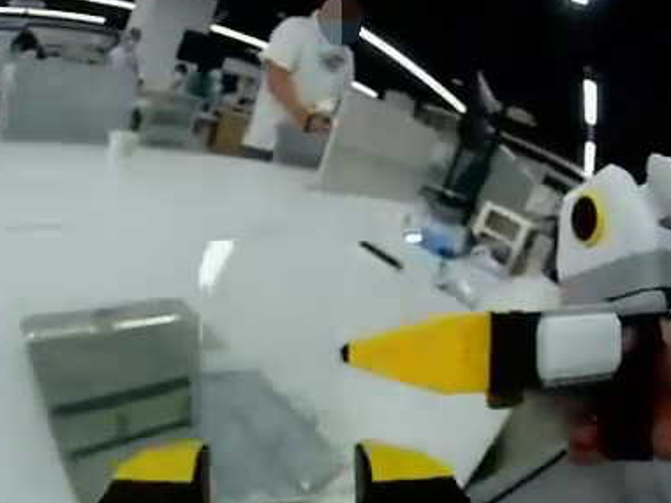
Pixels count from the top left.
Query: Tell me the distance between the camera and the person located at (303, 69).
A: 1.485 metres B: 0.738 metres C: 2.988 metres D: 0.367 metres
Result: A
Query: Tell me the distance between the camera and pixel (136, 449).
A: 0.302 metres B: 0.210 metres C: 0.145 metres
Result: B
Query: Tell me the distance between the camera and pixel (143, 466).
A: 0.078 metres B: 0.018 metres C: 0.038 metres D: 0.009 metres
Result: A
